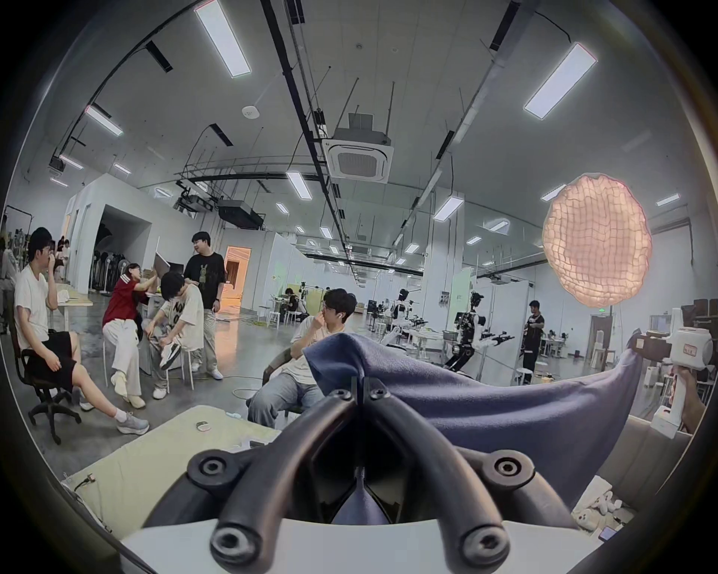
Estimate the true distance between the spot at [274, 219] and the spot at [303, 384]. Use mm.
Around 7371 millimeters.
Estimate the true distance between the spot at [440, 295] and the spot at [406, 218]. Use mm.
Around 3326 millimeters.
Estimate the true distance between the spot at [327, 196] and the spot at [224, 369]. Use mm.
Around 4423 millimeters.
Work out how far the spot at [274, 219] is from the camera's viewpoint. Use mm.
Around 7273 millimeters.
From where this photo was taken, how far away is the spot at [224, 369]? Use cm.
Around 232.5 centimeters.
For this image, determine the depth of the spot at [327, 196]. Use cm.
Around 499.3 centimeters.
